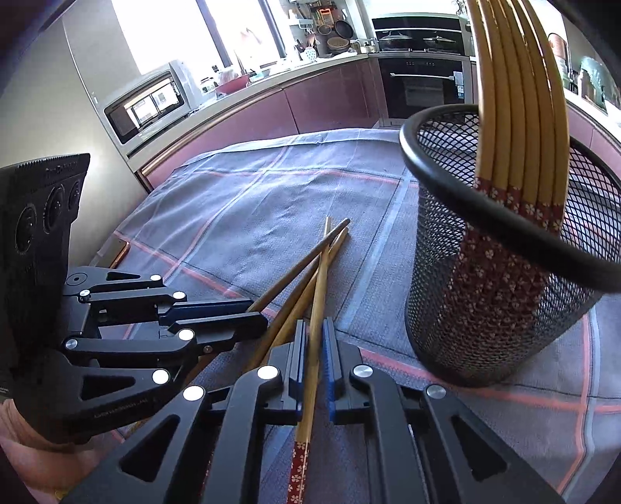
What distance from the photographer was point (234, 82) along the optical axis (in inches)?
30.75

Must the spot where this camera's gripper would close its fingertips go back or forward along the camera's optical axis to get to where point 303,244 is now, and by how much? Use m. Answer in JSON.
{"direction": "forward", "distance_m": 0.044}

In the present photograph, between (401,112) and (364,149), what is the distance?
84.53 inches

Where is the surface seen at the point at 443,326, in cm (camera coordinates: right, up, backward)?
(5.2, -2.3, -8.3)

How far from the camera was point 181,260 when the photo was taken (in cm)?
20.7

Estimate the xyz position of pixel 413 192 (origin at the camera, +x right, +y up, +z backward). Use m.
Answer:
(0.084, 0.063, -0.178)

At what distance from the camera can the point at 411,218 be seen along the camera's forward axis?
0.531ft

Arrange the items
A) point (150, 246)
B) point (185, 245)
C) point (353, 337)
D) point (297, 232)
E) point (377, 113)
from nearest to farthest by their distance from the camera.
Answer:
point (353, 337) → point (297, 232) → point (185, 245) → point (150, 246) → point (377, 113)

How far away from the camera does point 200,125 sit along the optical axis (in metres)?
0.583

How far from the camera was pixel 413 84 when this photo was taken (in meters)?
1.454

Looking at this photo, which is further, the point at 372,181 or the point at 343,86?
the point at 343,86

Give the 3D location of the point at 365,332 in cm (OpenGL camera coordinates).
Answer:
(2.8, -3.4, -12.1)

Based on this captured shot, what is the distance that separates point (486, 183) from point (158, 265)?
27.1cm

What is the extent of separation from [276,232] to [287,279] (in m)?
0.059

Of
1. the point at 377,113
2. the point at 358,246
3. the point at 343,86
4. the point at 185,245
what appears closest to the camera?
the point at 358,246

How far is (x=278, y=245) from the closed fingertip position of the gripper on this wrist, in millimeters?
79

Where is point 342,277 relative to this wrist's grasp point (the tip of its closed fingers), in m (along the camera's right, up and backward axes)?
(0.018, 0.031, -0.018)

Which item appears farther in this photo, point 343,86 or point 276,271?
point 343,86

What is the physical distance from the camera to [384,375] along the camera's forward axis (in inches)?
3.01

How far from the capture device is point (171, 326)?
4.06 inches

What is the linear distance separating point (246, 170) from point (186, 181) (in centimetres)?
11.5

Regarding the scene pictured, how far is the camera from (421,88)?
4.748 feet

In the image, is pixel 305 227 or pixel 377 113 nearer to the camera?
pixel 305 227

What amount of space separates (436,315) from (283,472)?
10.2 centimetres

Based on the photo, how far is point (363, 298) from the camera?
0.441 feet

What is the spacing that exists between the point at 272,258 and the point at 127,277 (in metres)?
0.107

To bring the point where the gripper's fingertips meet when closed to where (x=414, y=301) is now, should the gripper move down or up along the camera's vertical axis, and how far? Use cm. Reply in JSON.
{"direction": "up", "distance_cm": 2.1}
